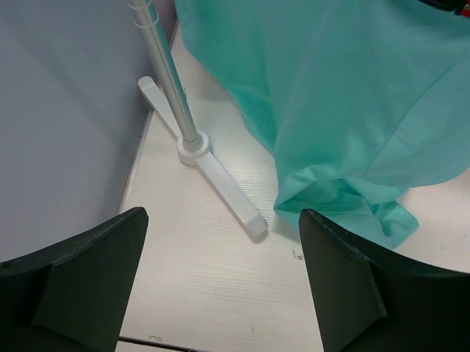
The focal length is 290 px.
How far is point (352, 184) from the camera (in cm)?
39.3
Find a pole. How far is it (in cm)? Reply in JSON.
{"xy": [145, 16], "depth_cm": 26.1}
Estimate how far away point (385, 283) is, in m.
0.067
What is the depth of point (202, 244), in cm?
44.1
